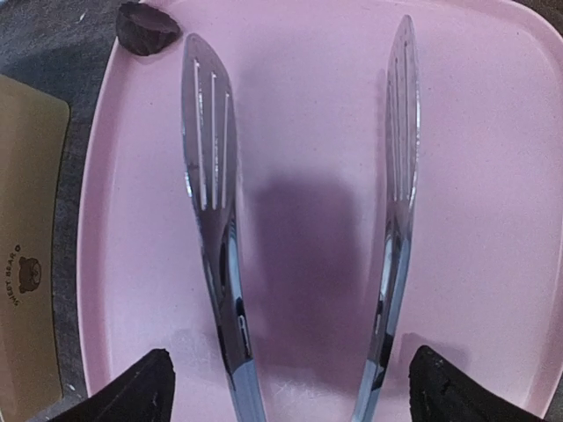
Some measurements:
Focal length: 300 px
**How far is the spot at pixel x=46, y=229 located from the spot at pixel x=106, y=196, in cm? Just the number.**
4.9

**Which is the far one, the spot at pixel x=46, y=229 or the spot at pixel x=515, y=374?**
spot at pixel x=46, y=229

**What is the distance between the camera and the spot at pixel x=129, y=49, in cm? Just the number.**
10.6

